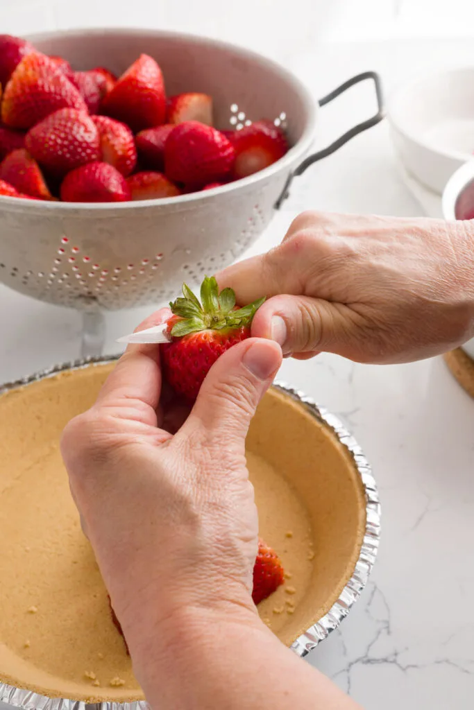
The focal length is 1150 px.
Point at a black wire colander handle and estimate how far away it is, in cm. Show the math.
Location: (346, 134)
Opposite edges: (276, 208), (379, 76)
Size in the image = sqrt((379 - 276)^2 + (208 - 76)^2) = 167 px
Real size ≈ 8.7 cm
Depth = focal length * real size / size in the image = 1150 * 8.7 / 167 = 59.9 cm
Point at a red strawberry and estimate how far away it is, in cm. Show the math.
Location: (202, 334)
Opposite edges: (172, 385), (230, 289)
Size in the image = sqrt((230 - 172)^2 + (385 - 289)^2) = 112 px
Real size ≈ 4.6 cm
Depth = focal length * real size / size in the image = 1150 * 4.6 / 112 = 47.2 cm
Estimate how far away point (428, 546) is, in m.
0.542
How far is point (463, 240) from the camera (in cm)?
50.8
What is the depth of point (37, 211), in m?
0.517
